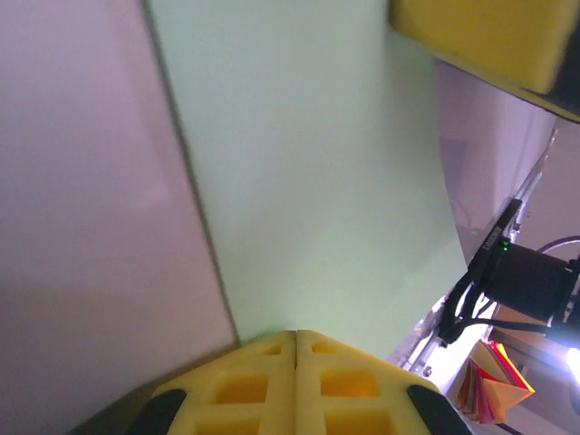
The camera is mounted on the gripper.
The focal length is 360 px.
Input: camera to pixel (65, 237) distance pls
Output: Depth: 2.0 inches.
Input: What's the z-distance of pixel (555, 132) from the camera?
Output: The depth is 20.7 inches.
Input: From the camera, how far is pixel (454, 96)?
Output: 5.9 inches or so.
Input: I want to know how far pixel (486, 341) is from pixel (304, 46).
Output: ~30.2 inches
